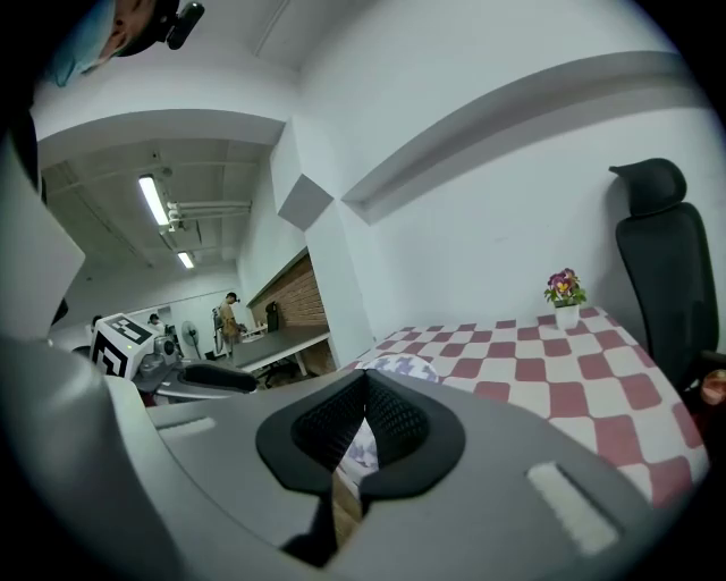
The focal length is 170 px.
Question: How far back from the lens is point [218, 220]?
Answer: 271.0 centimeters.

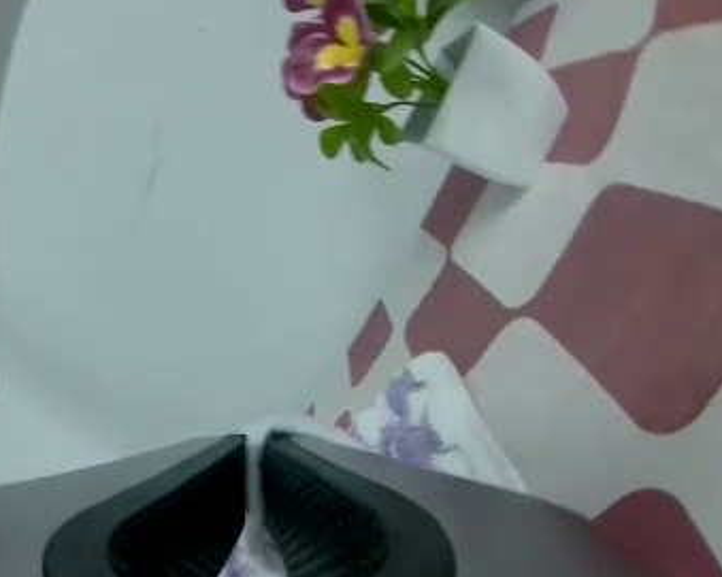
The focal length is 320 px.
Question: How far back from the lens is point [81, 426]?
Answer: 41.6 centimeters.

